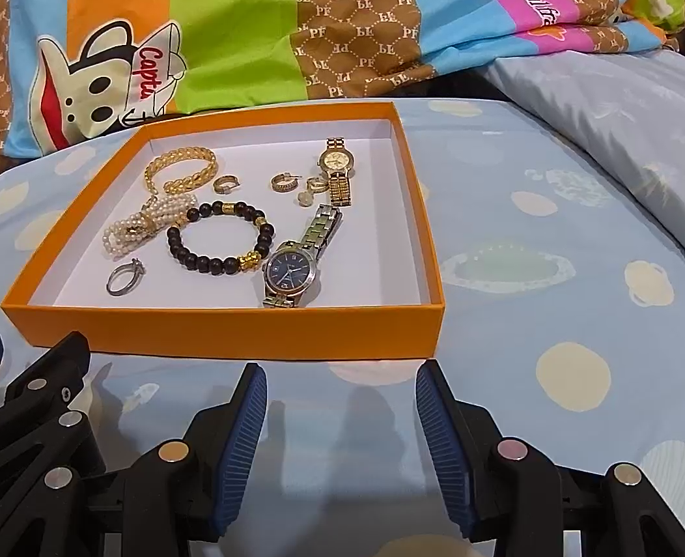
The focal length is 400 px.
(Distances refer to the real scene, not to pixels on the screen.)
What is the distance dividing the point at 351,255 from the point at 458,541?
0.142 meters

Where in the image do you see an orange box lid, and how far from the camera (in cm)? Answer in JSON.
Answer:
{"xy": [221, 335], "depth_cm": 15.0}

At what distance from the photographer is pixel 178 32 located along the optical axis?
1.195 feet

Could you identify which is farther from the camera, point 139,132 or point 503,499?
point 139,132

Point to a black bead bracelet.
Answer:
[218, 236]

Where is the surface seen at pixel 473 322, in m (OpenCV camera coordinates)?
(0.057, 0.019, 0.170)

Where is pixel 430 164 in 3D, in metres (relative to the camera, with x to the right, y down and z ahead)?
(0.062, -0.080, 0.271)

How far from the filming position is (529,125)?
327 millimetres

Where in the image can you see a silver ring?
(125, 277)

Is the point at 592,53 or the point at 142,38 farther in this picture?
the point at 592,53

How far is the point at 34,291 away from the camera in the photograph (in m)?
0.172

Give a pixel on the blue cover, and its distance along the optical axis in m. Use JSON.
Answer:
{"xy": [631, 260], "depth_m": 0.191}

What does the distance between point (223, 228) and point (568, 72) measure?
381mm

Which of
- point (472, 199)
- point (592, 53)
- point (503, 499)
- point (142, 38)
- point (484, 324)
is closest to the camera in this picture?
point (503, 499)

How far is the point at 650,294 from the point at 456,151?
0.570ft

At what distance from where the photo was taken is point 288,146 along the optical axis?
297 mm

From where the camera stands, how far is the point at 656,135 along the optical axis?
24.4 cm

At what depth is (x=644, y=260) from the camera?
0.190 m

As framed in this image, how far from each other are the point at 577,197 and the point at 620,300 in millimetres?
95

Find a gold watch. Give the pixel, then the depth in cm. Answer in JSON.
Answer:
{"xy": [336, 169], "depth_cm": 25.4}

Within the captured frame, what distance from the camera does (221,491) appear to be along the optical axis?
68 mm

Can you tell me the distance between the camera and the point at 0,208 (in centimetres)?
28.0

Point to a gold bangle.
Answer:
(180, 167)
